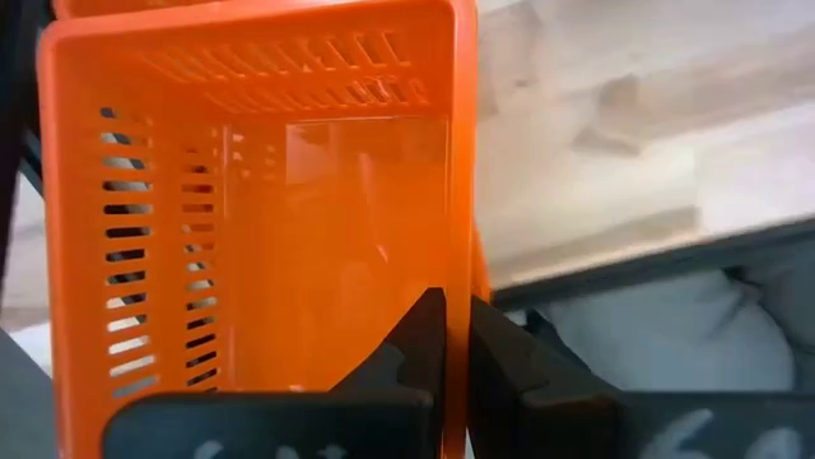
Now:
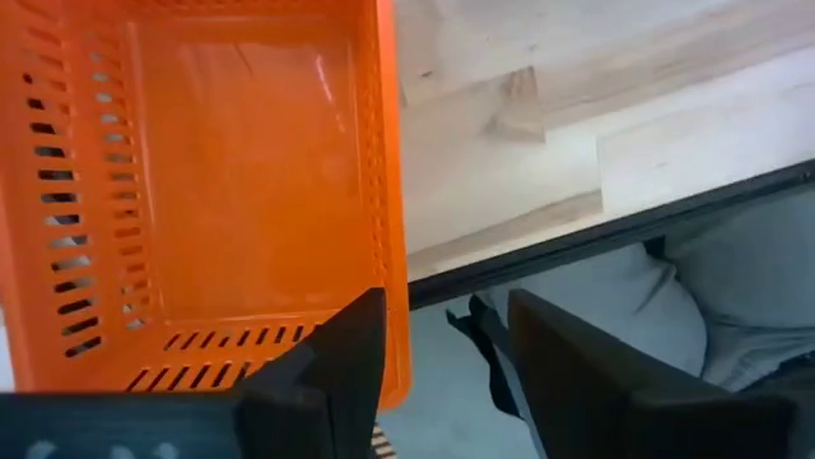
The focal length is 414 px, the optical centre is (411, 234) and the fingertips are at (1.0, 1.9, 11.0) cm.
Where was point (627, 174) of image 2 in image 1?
[725, 192]
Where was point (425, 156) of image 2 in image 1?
[510, 165]
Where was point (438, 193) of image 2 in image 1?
[520, 204]
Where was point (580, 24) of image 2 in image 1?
[690, 32]
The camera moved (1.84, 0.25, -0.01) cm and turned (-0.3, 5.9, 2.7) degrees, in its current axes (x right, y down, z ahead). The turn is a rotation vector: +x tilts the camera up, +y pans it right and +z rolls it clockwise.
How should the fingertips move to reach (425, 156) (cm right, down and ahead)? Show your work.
Same point in image 1: (510, 165)
Lens distortion: small
With the camera's turn undone = (510, 165) rotated by (0.3, -5.9, -2.7) degrees = (463, 161)
Shift in x = 463 - 425 = 38 px
Pixels from centre = 463 - 411 = 52 px
Depth = (focal length * move right - pixels from centre * move ahead) / shift = (414 * 1.84 - 52 * (-0.01)) / 38 = (761.76 - (-0.52)) / 38 = 762.28 / 38 = 20.1 cm
Right of the camera = (x - centre x) * depth / focal length = (425 - 411) * 20.1 / 414 = 0.7 cm
Down from the camera = (y - centre y) * depth / focal length = (156 - 234) * 20.1 / 414 = -3.8 cm
Offset = (right, down, depth) - fingertips = (0.7, -3.8, 20.1) - (1.0, 1.9, 11.0) = (-0.3, -5.7, 9.1) cm
Between the fingers? no
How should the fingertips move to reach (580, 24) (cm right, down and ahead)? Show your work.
Same point in image 1: (690, 32)
Lens distortion: small
With the camera's turn undone = (690, 32) rotated by (0.3, -5.9, -2.7) degrees = (623, 30)
Shift in x = 623 - 580 = 43 px
Pixels from centre = 623 - 411 = 212 px
Depth = (focal length * move right - pixels from centre * move ahead) / shift = (414 * 1.84 - 212 * (-0.01)) / 43 = (761.76 - (-2.12)) / 43 = 763.88 / 43 = 17.8 cm
Right of the camera = (x - centre x) * depth / focal length = (580 - 411) * 17.8 / 414 = 7.3 cm
Down from the camera = (y - centre y) * depth / focal length = (24 - 234) * 17.8 / 414 = -9.0 cm
Offset = (right, down, depth) - fingertips = (7.3, -9.0, 17.8) - (1.0, 1.9, 11.0) = (6.3, -10.9, 6.8) cm
Between the fingers? no
